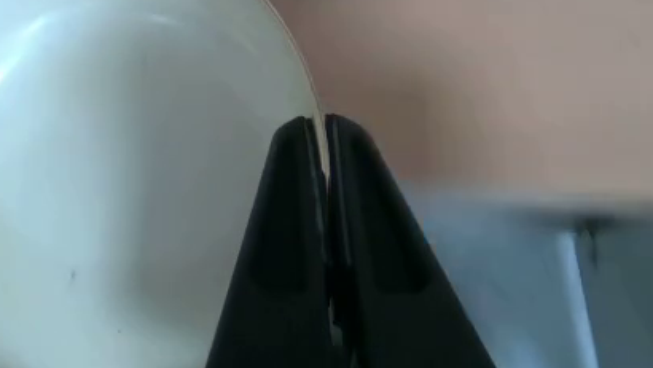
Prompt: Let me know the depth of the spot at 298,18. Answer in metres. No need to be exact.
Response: approximately 0.22m

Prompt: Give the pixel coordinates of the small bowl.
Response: 77,180

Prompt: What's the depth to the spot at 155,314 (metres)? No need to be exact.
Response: approximately 0.15m

